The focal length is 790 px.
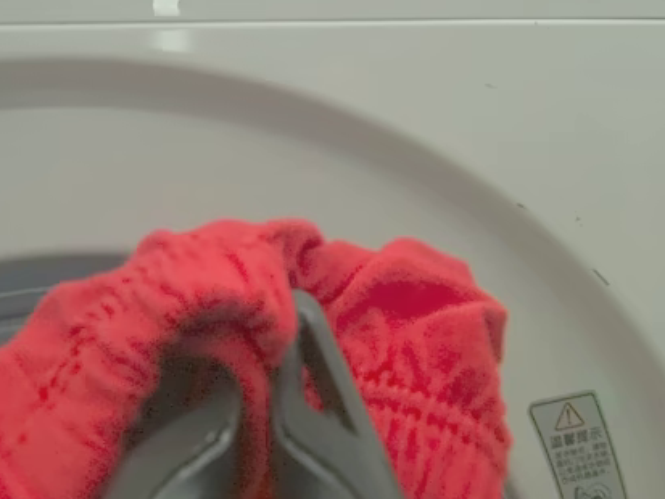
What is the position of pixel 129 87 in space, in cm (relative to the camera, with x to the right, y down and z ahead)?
(-5.5, -4.3, 20.9)

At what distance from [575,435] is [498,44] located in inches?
5.07

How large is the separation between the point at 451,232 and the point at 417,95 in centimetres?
4.4

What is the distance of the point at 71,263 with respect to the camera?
219 millimetres

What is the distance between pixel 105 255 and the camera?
22.0cm

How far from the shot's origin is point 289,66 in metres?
0.217

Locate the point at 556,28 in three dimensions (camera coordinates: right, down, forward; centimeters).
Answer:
(6.6, -6.5, 23.6)

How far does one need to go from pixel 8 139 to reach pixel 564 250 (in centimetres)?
16.5

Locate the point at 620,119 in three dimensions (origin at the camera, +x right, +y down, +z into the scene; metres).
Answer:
(0.087, -0.039, 0.244)

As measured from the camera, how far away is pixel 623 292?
25.1 cm

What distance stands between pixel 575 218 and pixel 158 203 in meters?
0.123

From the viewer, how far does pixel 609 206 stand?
0.806 feet

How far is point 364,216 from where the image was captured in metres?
0.239

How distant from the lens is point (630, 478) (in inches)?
10.90

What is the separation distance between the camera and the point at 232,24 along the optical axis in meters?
0.212

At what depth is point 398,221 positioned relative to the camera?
0.242 m

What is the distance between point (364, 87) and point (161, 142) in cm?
5.9

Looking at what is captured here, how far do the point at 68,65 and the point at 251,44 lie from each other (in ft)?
0.164
